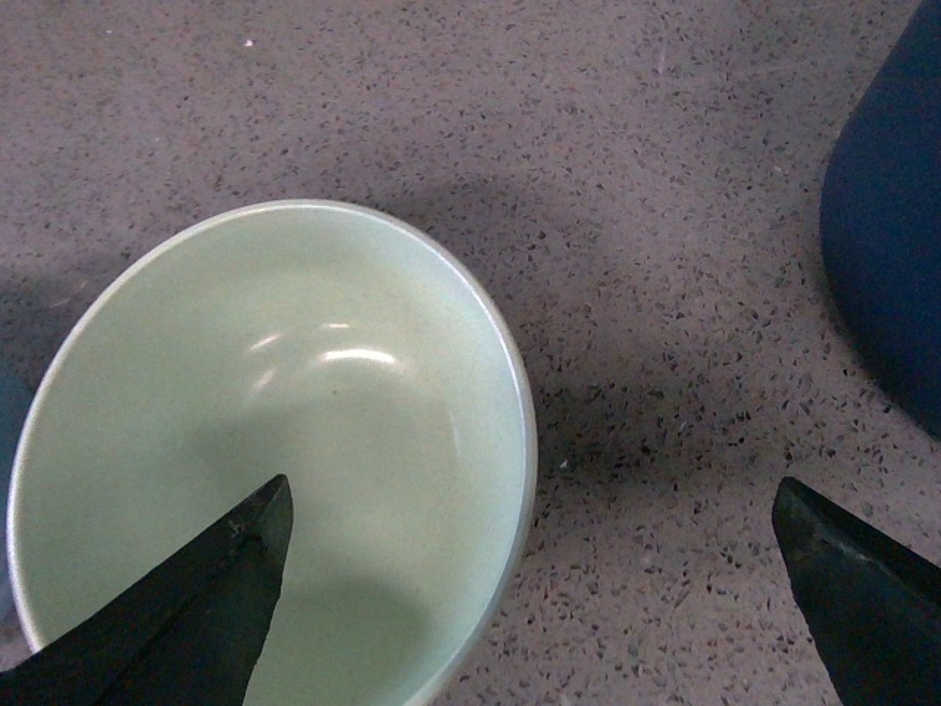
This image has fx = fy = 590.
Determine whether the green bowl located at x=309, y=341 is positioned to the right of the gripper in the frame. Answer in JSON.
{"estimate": false}

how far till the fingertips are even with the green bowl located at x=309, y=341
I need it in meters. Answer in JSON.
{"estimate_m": 0.086}

